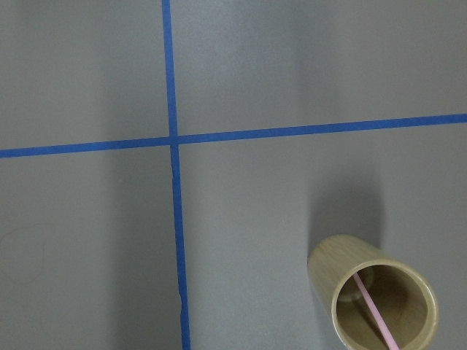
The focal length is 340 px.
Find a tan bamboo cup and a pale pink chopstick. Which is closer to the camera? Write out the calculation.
Tan bamboo cup: at (403, 295), depth ≈ 30.3 cm
Pale pink chopstick: at (383, 328), depth ≈ 27.1 cm
Comparison: 27.1 < 30.3
Closer: pale pink chopstick
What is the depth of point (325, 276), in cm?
30.0
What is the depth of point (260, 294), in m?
0.390
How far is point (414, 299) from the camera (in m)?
0.283
